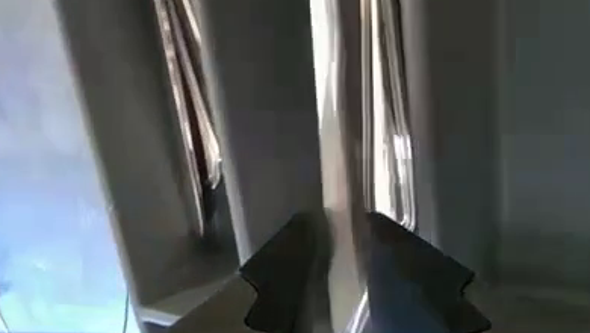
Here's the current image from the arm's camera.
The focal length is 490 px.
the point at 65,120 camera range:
152.0 centimeters
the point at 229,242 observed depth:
20.9 centimeters
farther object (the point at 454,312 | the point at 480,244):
The point at 480,244
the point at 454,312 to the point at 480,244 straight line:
8.8 centimeters
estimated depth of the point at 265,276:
7.3 centimeters
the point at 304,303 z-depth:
6.6 centimeters
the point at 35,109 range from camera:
157.7 centimeters
